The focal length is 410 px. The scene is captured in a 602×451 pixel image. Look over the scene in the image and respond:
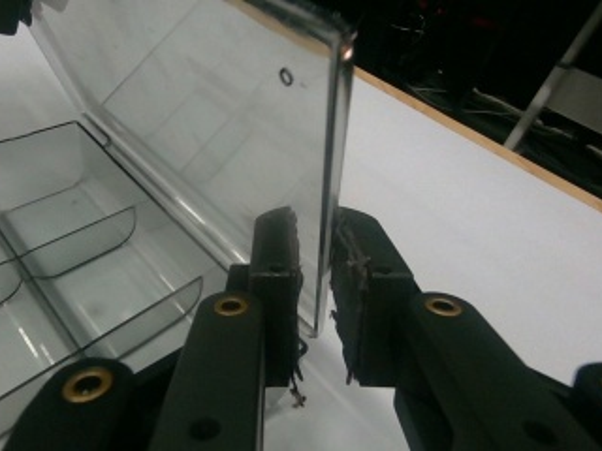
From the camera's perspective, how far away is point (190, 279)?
20.7cm

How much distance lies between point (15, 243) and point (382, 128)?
0.30 meters

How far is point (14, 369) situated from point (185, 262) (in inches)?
3.34

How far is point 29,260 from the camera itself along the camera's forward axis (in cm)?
20.0

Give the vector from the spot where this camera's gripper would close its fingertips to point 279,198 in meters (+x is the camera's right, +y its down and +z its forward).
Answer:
(-0.006, -0.013, -0.015)

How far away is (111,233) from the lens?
0.710 feet

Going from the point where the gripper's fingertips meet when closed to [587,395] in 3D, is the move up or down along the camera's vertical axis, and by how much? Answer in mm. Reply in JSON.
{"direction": "down", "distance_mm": 17}

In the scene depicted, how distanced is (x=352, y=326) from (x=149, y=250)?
0.554 ft

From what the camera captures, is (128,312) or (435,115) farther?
(435,115)

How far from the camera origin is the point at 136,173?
0.651ft

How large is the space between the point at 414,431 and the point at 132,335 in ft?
0.49

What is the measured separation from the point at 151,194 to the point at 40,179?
0.08 meters

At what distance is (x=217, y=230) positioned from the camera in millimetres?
173

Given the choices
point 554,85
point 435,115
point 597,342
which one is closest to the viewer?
point 597,342

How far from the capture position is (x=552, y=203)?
0.35m

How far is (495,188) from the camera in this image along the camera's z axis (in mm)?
345

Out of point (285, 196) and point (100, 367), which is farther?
point (285, 196)

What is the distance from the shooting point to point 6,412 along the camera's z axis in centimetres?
15.0

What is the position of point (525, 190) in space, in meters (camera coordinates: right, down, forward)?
(0.187, -0.029, 0.354)

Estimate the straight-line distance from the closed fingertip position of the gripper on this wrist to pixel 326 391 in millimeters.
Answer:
104

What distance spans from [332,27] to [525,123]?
1716 mm

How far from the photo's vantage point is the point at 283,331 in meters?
0.08

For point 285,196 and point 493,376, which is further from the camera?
point 285,196

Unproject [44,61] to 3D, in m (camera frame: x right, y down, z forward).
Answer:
(-0.228, -0.146, 0.345)

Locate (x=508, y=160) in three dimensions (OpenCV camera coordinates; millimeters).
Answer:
(199, -62, 406)

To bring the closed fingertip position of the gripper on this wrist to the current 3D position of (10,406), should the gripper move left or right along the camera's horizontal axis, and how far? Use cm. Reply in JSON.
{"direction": "left", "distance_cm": 11.4}

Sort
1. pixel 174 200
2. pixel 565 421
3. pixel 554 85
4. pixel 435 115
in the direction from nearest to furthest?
pixel 565 421, pixel 174 200, pixel 435 115, pixel 554 85
